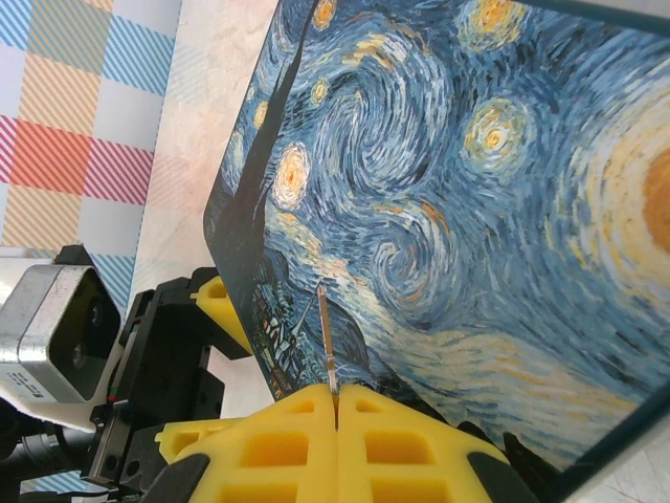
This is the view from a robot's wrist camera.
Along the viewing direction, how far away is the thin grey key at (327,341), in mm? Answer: 106 mm
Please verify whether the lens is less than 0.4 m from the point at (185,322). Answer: yes
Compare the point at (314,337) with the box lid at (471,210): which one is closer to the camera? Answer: the box lid at (471,210)
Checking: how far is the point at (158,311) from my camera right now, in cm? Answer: 21.7 cm
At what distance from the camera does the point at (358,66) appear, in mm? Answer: 118 mm
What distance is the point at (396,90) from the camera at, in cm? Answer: 10.5 cm
